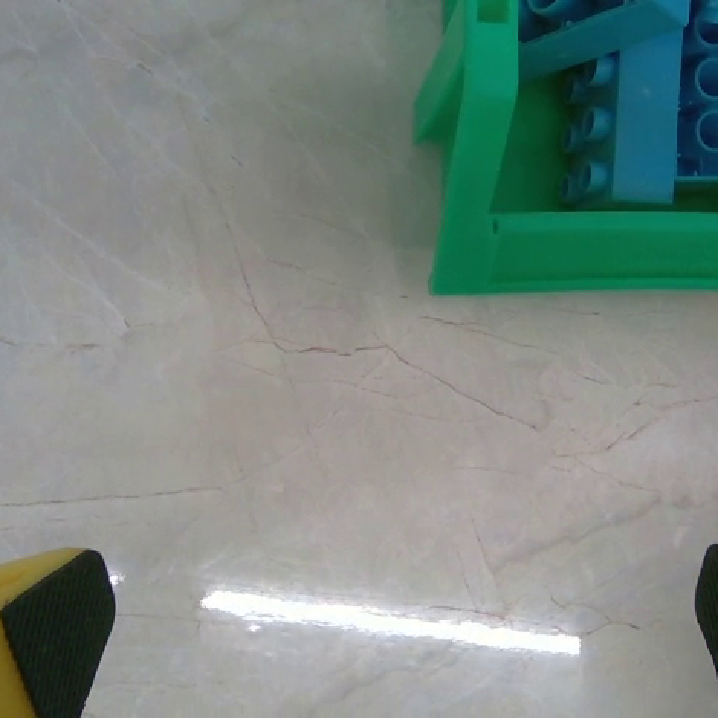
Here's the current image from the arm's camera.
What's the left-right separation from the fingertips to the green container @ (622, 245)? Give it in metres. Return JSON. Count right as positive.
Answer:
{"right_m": 0.061}
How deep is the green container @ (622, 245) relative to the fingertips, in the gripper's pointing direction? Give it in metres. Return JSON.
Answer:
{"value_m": 0.093}
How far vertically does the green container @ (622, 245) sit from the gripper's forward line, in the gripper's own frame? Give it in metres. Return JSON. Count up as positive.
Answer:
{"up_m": 0.027}
